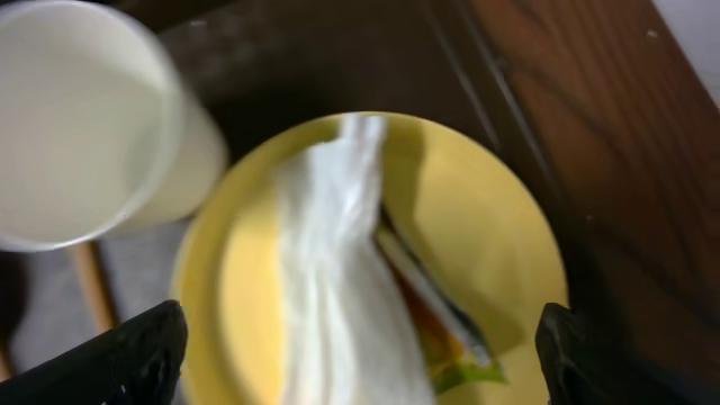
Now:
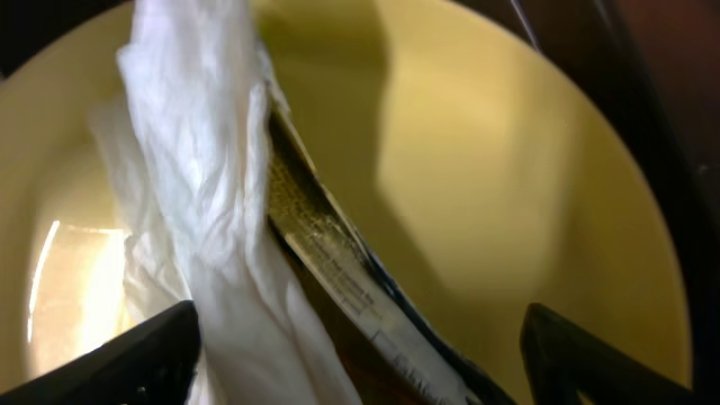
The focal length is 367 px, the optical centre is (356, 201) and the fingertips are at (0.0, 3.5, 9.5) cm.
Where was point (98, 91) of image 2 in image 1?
[279, 159]
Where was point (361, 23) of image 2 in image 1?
[411, 131]
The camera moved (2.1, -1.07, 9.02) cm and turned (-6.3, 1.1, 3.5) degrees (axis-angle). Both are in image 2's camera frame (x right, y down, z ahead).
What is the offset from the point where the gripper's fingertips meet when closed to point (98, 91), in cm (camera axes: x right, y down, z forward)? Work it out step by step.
In image 1: (279, 159)
Lens distortion: small
Without the rotation = (279, 159) rotated by (6.3, -1.1, -3.5) degrees = (266, 122)
Disparity in x = 266 − 98 = 168 px
Pixels from centre = 266 − 356 = -90 px
Depth = (focal length × move right − pixels from centre × move ahead) ÷ disparity = (367 × 2.1 − (-90) × 9.02) ÷ 168 = (770.7 − (-811.8)) ÷ 168 = 1582.5 ÷ 168 = 9.4 cm
Right of the camera = (x − centre x) × depth ÷ focal length = (98 − 356) × 9.4 ÷ 367 = -6.6 cm
Down from the camera = (y − centre y) × depth ÷ focal length = (91 − 201) × 9.4 ÷ 367 = -2.8 cm
From the fingertips = (right, down, depth) − fingertips = (-6.6, -2.8, 9.4) − (0.0, 3.5, 9.5) = (-6.6, -6.3, -0.1) cm
If I closed now, would that point be between the fingertips? no
